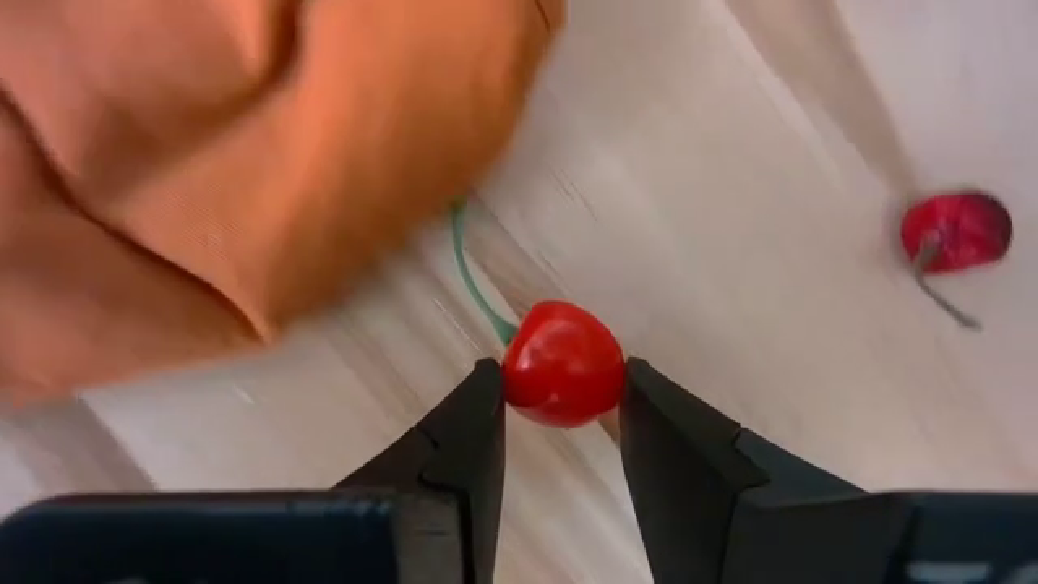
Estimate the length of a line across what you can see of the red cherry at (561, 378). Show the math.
Actual size ≈ 2.3 cm
Opposite edges: (538, 420), (596, 317)
Size in pixels = √((596 - 538)² + (420 - 317)²) = 118 px
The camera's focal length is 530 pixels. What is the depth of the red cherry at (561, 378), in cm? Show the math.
Distance = focal length × actual size / size in pixels = 530 × 2.3 / 118 = 10.3 cm
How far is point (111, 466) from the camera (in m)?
0.12
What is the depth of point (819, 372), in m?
0.14
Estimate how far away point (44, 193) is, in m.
0.10
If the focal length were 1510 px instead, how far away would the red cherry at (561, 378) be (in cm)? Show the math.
Distance = focal length × actual size / size in pixels = 1510 × 2.3 / 118 = 29.4 cm
